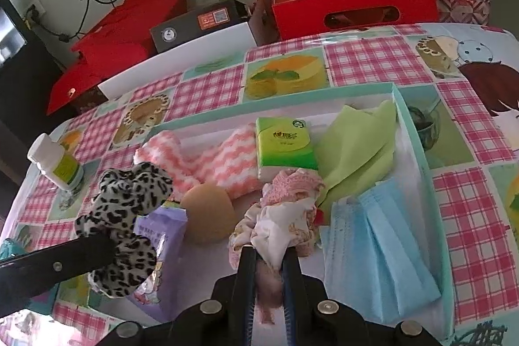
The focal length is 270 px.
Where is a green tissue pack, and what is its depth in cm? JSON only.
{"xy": [284, 148], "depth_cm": 22.1}
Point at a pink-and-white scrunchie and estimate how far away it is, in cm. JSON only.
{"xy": [282, 216], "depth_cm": 12.1}
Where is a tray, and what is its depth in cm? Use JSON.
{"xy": [418, 154], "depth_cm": 18.8}
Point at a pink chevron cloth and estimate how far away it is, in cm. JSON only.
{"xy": [212, 162], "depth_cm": 25.5}
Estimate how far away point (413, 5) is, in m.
0.38
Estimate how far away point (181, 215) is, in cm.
20.0
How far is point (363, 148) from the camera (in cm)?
22.2
